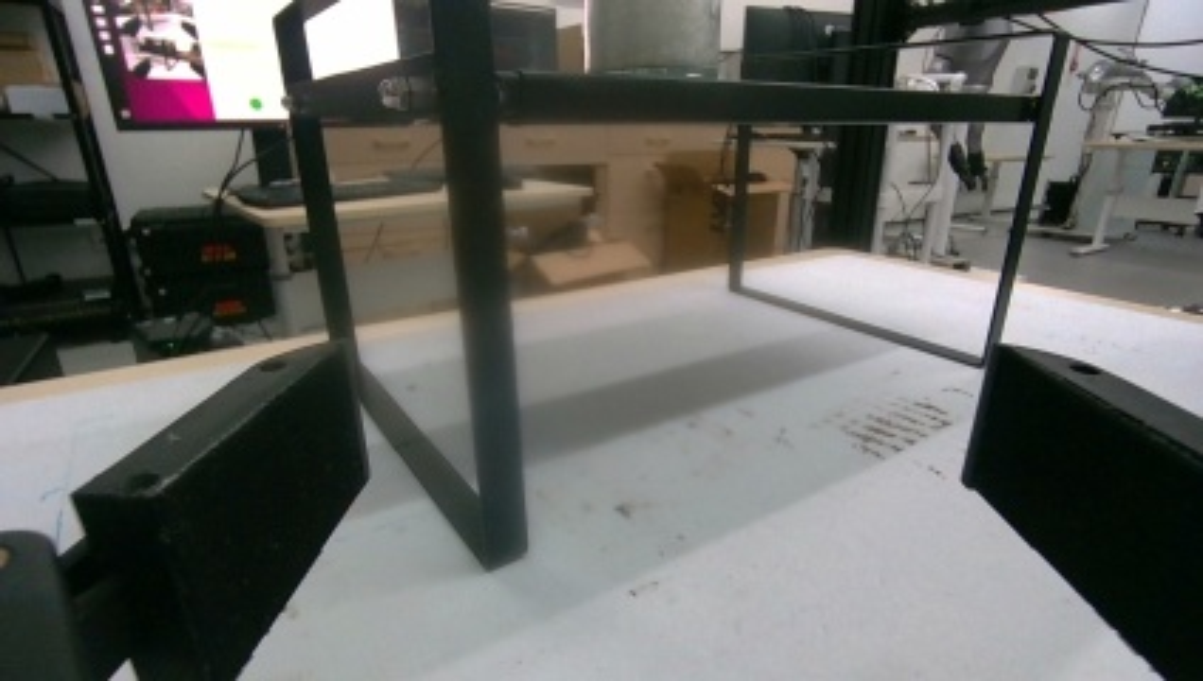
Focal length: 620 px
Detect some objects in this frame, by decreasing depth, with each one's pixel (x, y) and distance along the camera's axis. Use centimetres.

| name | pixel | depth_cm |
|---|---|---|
| white desk | [1119, 200] | 378.5 |
| white desk | [807, 194] | 262.3 |
| black storage case | [191, 256] | 237.1 |
| black metal frame rack | [123, 307] | 236.2 |
| black storage case | [58, 200] | 222.1 |
| white desk | [722, 486] | 24.4 |
| black metal frame rack | [458, 86] | 14.7 |

